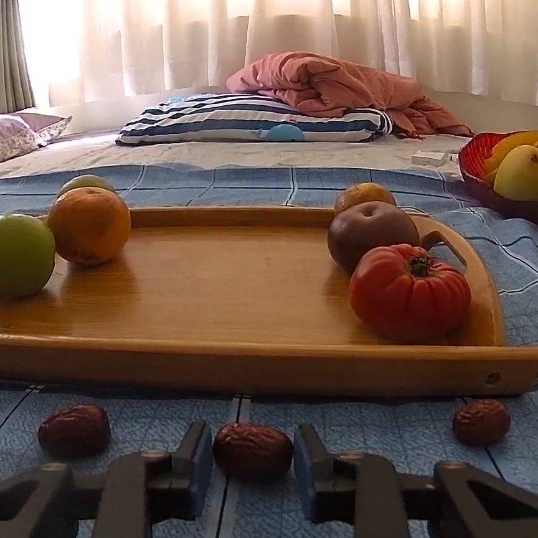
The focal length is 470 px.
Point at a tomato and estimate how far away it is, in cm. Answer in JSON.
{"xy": [405, 296], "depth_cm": 22.2}
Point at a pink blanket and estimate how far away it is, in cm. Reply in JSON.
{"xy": [315, 84], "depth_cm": 104.7}
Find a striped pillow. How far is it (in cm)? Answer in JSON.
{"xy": [243, 118], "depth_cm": 106.3}
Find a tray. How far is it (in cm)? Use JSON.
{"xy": [212, 298], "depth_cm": 29.3}
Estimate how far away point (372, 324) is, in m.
0.238
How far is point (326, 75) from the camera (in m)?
1.016
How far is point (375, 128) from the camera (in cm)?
103.4
